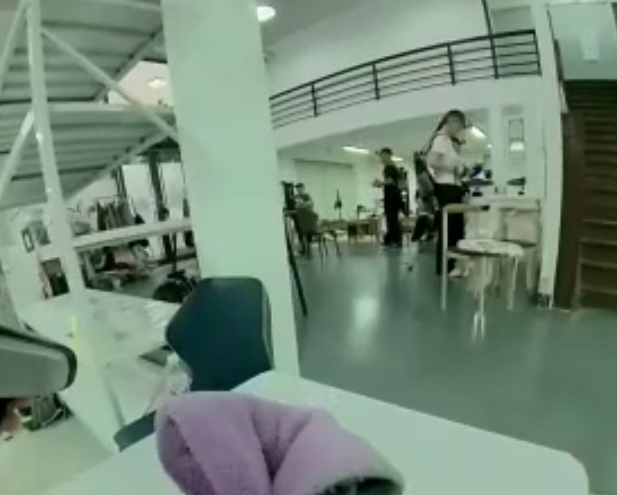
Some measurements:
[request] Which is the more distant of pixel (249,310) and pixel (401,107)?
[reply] Pixel (401,107)
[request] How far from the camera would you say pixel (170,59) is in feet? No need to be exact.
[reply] Approx. 4 ft
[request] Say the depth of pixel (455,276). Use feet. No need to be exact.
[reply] Approx. 10 ft
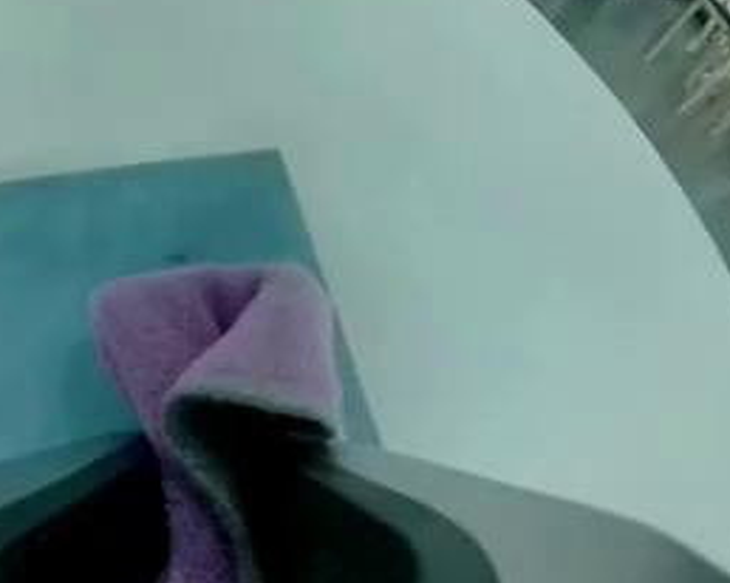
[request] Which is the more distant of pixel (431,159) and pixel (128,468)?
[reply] Pixel (431,159)
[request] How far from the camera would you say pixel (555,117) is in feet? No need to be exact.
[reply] Approx. 1 ft
